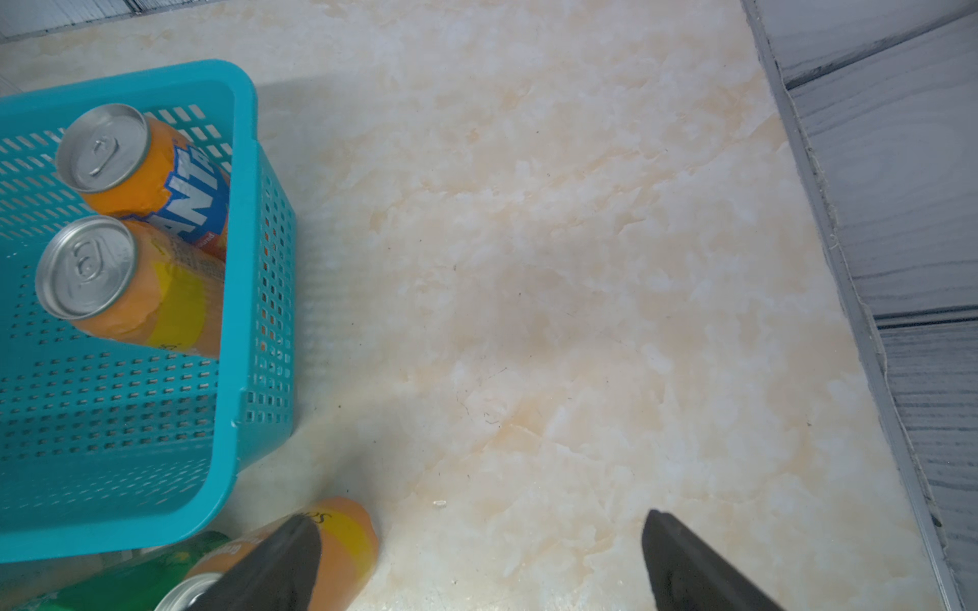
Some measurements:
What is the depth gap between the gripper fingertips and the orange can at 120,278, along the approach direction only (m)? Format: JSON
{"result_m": 0.105}

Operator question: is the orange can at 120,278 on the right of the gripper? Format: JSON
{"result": false}

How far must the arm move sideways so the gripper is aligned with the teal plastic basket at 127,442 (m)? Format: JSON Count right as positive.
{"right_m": -0.289}

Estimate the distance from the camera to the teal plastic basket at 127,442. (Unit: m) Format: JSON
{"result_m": 0.276}

